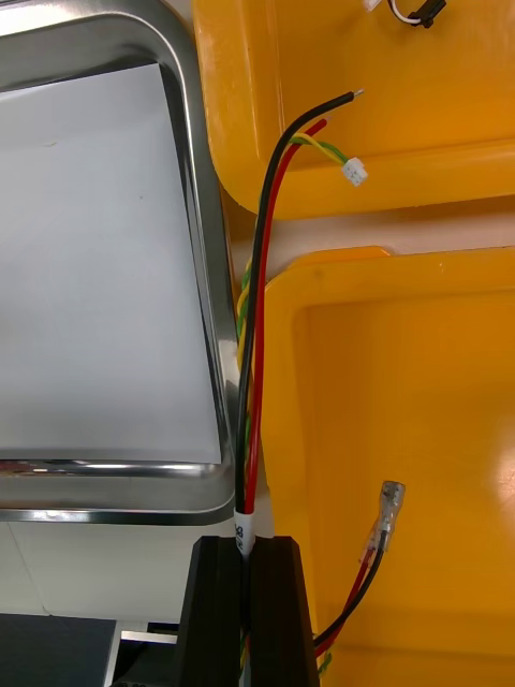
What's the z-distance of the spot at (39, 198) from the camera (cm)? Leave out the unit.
21.8
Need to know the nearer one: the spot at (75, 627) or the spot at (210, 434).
spot at (210, 434)
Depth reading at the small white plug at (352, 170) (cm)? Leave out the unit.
13.0
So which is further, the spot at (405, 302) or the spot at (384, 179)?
spot at (405, 302)
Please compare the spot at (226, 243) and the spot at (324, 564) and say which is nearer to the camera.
spot at (226, 243)
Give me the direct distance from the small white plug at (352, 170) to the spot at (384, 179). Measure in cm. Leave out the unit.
1.1
